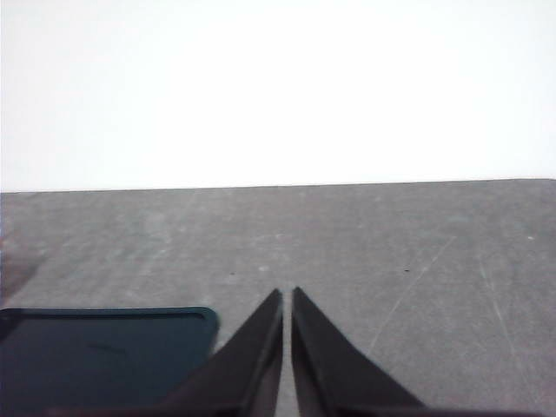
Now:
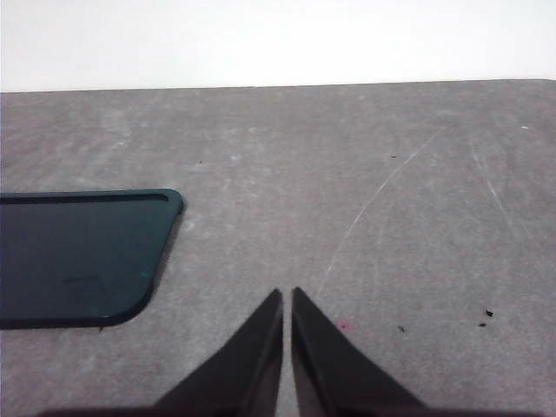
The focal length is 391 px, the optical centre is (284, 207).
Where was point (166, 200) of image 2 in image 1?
[201, 318]
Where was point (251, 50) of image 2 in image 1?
[277, 157]
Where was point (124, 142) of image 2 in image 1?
[166, 251]
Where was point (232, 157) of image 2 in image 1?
[260, 268]
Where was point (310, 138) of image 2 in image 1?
[330, 247]
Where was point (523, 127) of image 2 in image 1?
[529, 237]
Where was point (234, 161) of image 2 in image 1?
[262, 272]
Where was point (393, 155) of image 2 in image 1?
[406, 269]
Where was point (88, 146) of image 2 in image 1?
[134, 254]
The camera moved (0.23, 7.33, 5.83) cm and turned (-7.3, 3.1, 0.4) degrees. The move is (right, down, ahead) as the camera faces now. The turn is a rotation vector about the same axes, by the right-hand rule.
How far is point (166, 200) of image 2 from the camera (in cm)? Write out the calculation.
Same point in image 1: (201, 318)
Lens distortion: small
With the camera's turn undone = (201, 318) rotated by (7.3, -3.1, -0.4) degrees = (182, 267)
Shift in y = 267 - 200 = 67 px
Pixels from centre = 267 - 207 = 60 px
Depth = (focal length * move down - pixels from centre * move ahead) / shift = (391 * 7.33 - 60 * 5.83) / 67 = (2866.03 - 349.8) / 67 = 2516.23 / 67 = 37.6 cm
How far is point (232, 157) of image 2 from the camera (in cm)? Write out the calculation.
Same point in image 1: (260, 268)
Lens distortion: small
With the camera's turn undone = (260, 268) rotated by (7.3, -3.1, -0.4) degrees = (239, 218)
Shift in y = 218 - 157 = 61 px
Pixels from centre = 218 - 207 = 11 px
Depth = (focal length * move down - pixels from centre * move ahead) / shift = (391 * 7.33 - 11 * 5.83) / 61 = (2866.03 - 64.13) / 61 = 2801.9 / 61 = 45.9 cm
